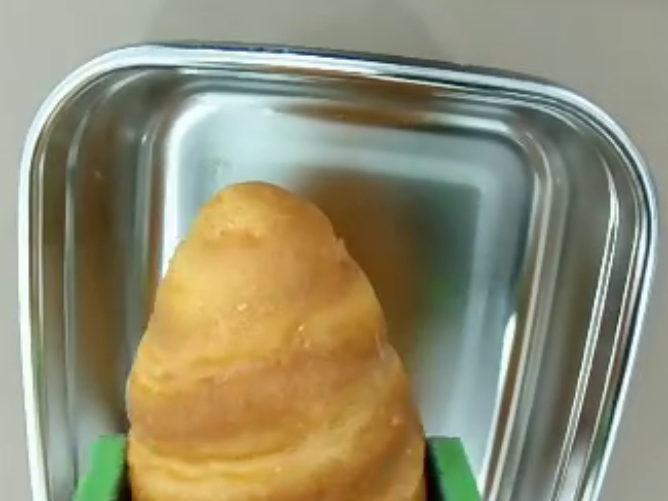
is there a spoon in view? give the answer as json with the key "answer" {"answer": "no"}
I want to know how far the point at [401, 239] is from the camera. 18.9 cm
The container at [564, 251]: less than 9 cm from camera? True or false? False
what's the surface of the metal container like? it's smooth and shiny, with blurry reflections in it.
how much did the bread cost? can't tell from the photo
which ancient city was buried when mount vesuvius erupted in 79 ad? pompeii was buried by that eruption, along with nearby herculaneum.
